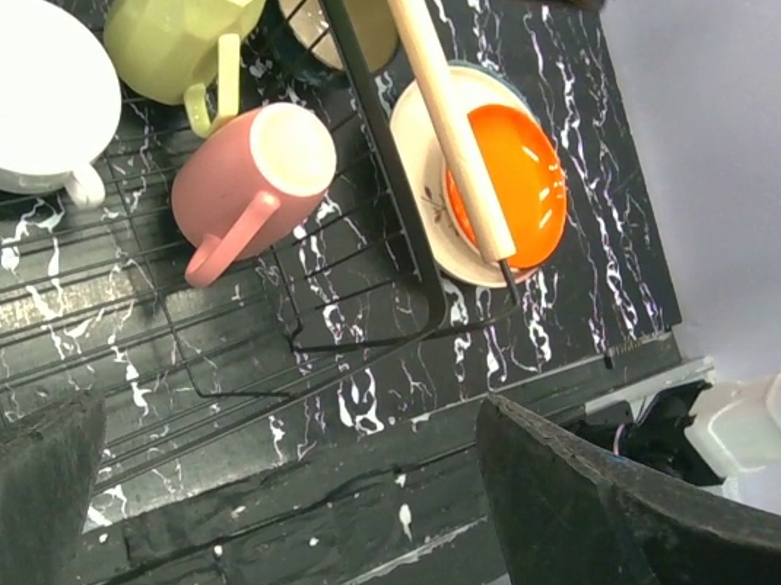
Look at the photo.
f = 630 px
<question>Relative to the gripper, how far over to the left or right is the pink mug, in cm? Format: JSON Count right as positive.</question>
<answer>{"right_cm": -2.4}</answer>
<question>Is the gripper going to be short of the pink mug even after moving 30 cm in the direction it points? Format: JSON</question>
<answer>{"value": false}</answer>
